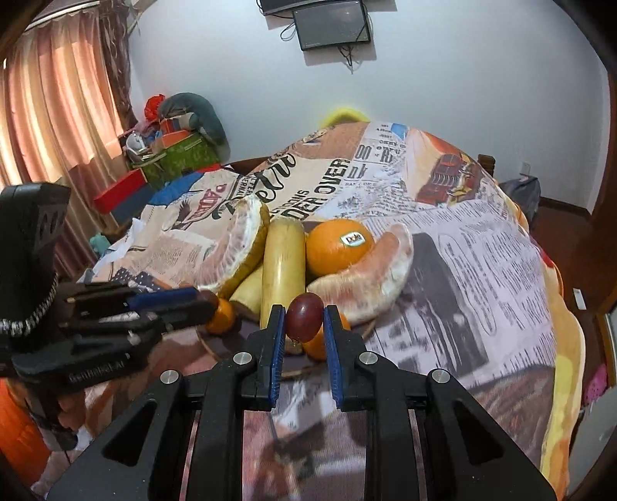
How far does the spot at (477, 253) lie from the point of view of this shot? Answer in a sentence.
The spot at (477, 253) has a depth from the camera of 222 millimeters.

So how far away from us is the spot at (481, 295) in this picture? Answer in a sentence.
The z-distance from the camera to the spot at (481, 295) is 190 millimeters.

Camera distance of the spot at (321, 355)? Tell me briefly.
The depth of the spot at (321, 355) is 156 millimeters.

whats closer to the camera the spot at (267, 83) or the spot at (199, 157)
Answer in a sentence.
Of the two, the spot at (267, 83) and the spot at (199, 157), the one nearest the camera is the spot at (267, 83).

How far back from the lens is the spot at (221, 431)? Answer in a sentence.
In camera coordinates, the spot at (221, 431) has a depth of 46 millimeters.

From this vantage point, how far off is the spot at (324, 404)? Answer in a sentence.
From where the picture was taken, the spot at (324, 404) is about 146 millimeters away.

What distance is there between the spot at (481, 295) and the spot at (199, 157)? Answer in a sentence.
As the crow flies, the spot at (481, 295) to the spot at (199, 157) is 1736 millimeters.

